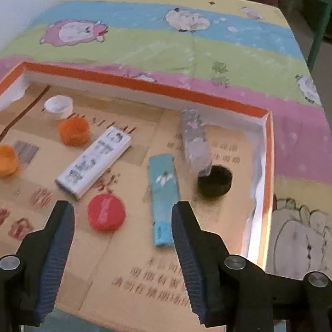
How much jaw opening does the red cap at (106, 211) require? 1.3in.
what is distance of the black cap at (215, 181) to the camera 8.9in.
